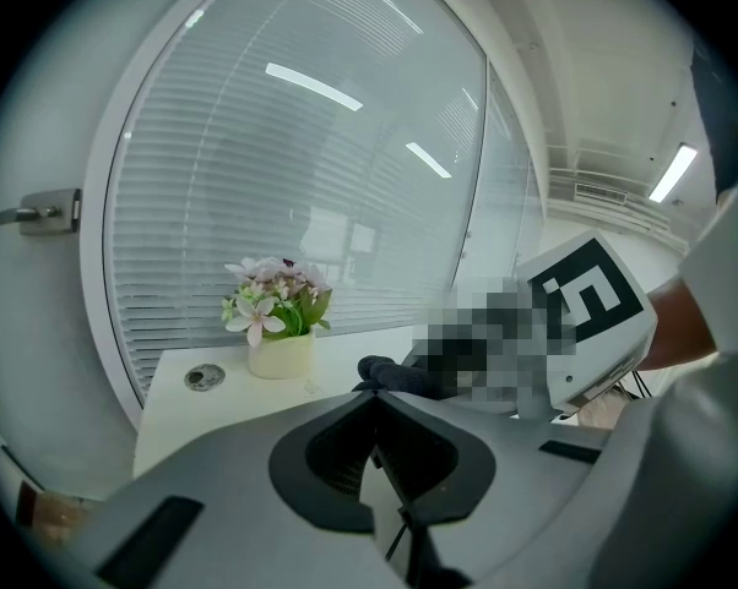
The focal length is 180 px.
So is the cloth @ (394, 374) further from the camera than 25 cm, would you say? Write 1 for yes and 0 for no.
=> 0
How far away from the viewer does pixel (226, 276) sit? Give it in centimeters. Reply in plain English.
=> The range from the camera to pixel (226, 276) is 31.2 cm.
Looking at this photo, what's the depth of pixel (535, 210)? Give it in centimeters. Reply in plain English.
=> From the viewpoint of this photo, pixel (535, 210) is 156.8 cm away.
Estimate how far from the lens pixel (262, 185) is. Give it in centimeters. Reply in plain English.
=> From the viewpoint of this photo, pixel (262, 185) is 30.2 cm away.
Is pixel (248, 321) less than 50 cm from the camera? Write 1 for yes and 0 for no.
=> 1
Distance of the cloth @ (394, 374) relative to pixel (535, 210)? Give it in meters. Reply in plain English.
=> The distance from pixel (535, 210) to the cloth @ (394, 374) is 2.551 m.
